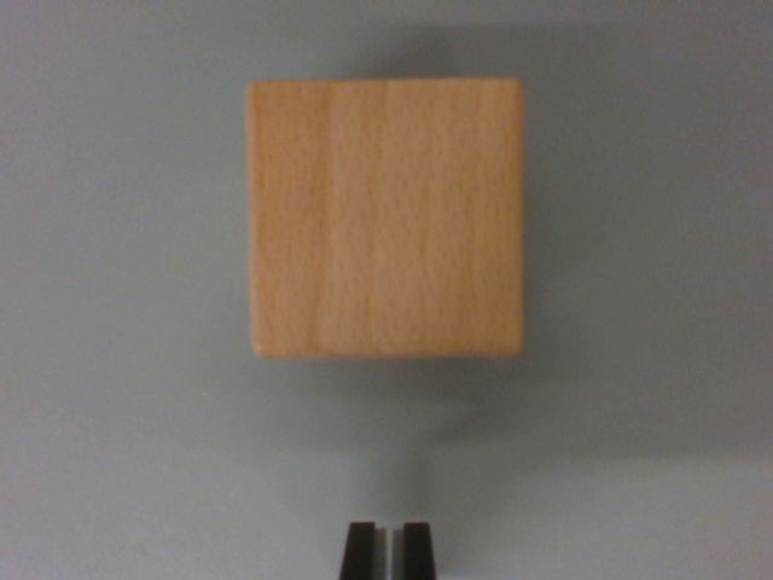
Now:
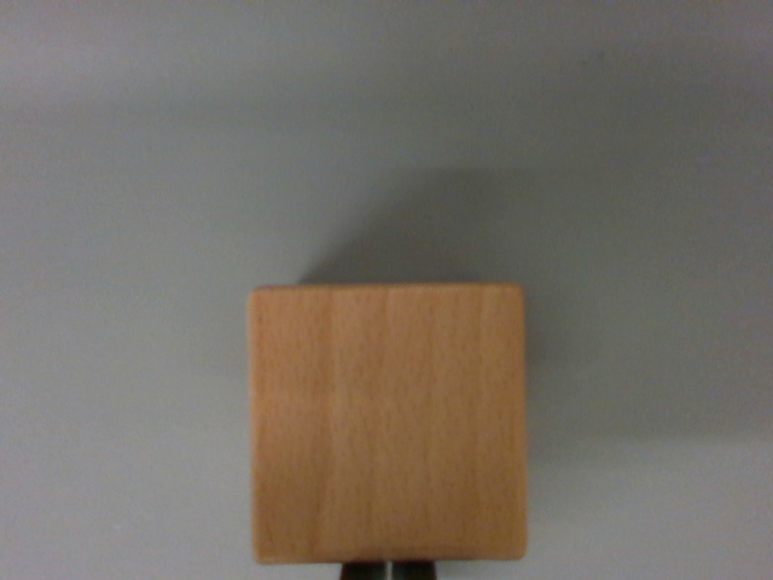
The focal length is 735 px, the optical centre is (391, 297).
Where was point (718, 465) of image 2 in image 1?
out of view
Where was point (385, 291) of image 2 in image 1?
moved
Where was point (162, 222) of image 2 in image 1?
out of view
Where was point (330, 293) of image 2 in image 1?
moved
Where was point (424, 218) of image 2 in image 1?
out of view
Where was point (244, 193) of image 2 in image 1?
out of view
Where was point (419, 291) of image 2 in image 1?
moved
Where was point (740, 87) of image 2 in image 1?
out of view
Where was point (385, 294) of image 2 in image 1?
moved
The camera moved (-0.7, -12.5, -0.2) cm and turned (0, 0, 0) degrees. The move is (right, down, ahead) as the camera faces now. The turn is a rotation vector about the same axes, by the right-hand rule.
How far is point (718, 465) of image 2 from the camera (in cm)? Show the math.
Same point in image 1: out of view, so can't triangulate
Depth ≈ 16.0 cm
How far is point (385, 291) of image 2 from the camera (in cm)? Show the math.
Same point in image 1: it moved, so can't triangulate
Depth ≈ 11.8 cm
